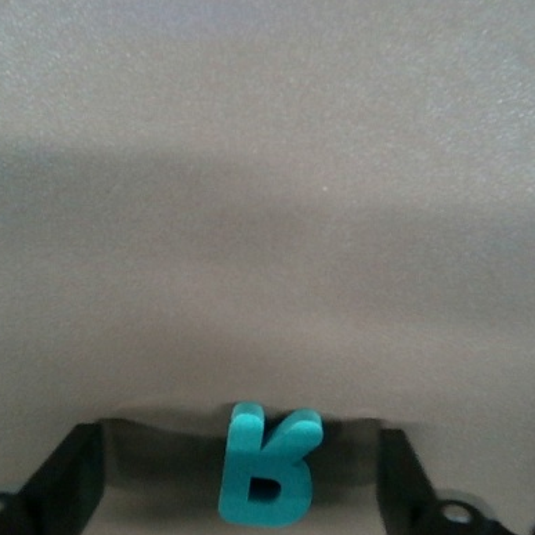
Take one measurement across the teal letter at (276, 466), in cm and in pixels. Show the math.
Real span ≈ 2.2 cm
Edge pixels: (225, 460), (309, 471)
Apparent span = sqrt((309 - 225)^2 + (471 - 460)^2) = 85 px
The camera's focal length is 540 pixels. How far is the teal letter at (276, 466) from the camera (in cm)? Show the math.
Distance = focal length * real span / apparent span = 540 * 2.2 / 85 = 14.0 cm
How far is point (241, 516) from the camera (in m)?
0.144
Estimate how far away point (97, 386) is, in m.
0.146
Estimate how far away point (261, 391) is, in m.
0.147
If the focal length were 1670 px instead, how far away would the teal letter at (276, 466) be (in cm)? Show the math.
Distance = focal length * real span / apparent span = 1670 * 2.2 / 85 = 43.2 cm
